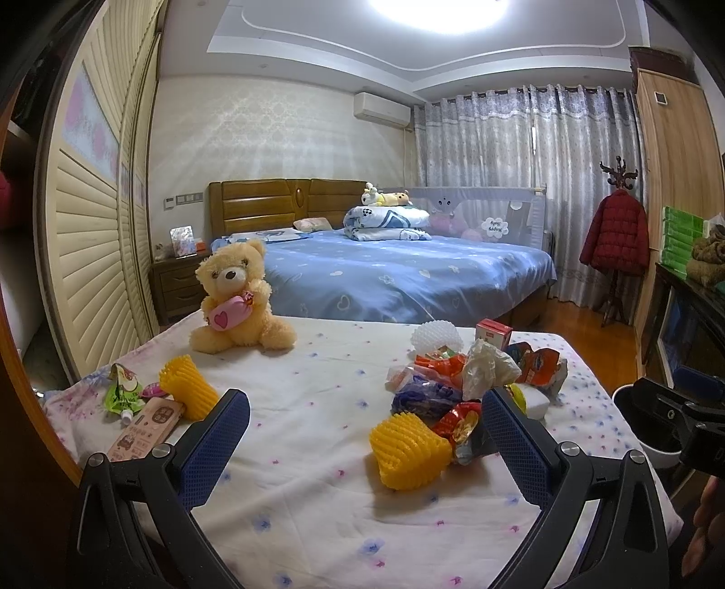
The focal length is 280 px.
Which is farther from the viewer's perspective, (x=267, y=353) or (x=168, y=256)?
(x=168, y=256)

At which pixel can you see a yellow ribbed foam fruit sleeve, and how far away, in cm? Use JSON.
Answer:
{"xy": [408, 451], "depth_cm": 21.0}

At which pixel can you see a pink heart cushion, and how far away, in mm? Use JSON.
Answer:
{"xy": [236, 303], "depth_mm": 413}

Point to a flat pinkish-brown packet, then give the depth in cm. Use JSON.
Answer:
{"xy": [147, 426], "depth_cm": 24.2}

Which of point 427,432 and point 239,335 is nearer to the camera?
point 427,432

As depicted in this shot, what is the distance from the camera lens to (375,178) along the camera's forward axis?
9.659ft

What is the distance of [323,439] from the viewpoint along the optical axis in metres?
0.266

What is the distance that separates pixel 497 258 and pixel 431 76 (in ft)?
8.662

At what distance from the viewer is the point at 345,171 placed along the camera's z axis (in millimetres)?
2662

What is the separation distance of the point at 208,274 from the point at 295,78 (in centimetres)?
277.2

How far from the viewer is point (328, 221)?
259.1 cm

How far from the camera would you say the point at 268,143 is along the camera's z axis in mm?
2047

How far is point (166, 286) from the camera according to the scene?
5.219 feet

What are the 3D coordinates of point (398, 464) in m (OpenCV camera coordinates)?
(0.026, 0.126, 0.204)

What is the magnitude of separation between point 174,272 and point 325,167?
1739 millimetres

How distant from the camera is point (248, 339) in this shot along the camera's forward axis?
17.59 inches

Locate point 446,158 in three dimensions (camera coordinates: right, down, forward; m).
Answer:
(0.902, -1.736, 2.758)

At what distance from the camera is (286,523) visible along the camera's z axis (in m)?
0.167

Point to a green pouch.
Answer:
(123, 390)

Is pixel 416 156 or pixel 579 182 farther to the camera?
pixel 416 156

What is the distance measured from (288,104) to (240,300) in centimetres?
258.0
